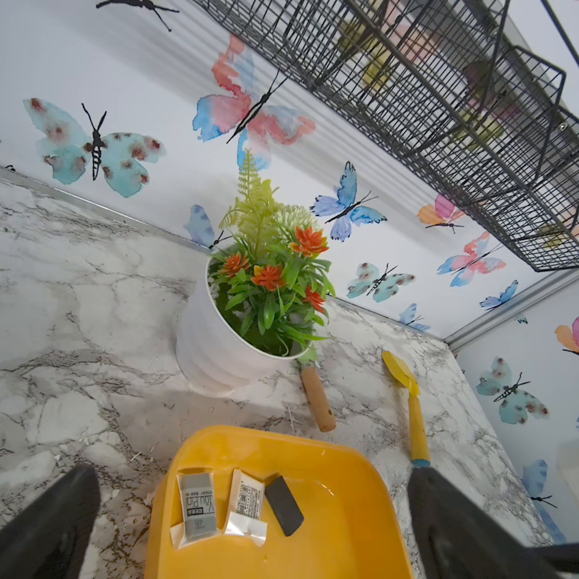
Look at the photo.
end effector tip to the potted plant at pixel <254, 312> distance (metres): 0.20
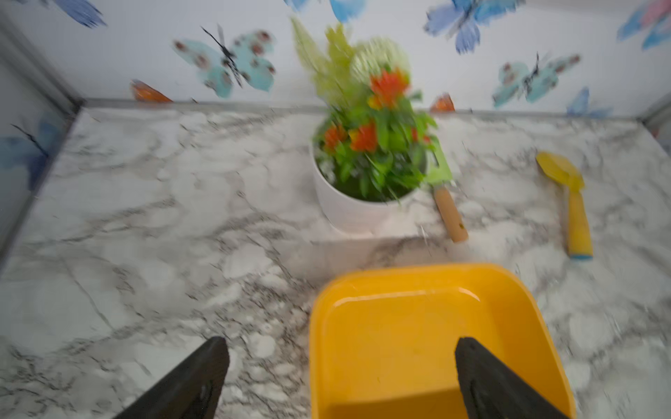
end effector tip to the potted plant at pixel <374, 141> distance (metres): 0.17
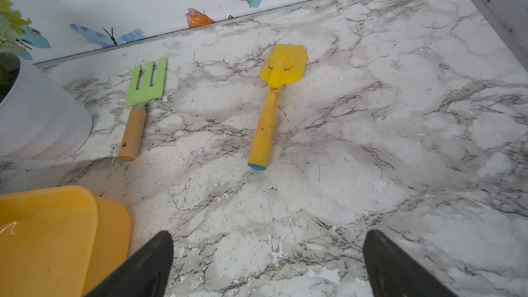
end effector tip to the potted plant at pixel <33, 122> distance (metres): 0.36
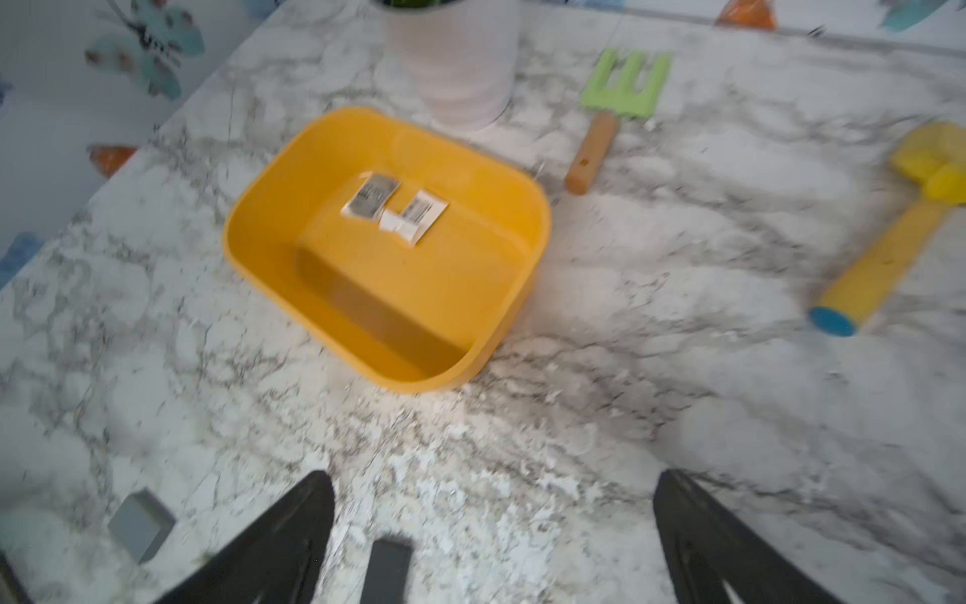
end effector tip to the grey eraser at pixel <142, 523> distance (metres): 0.31
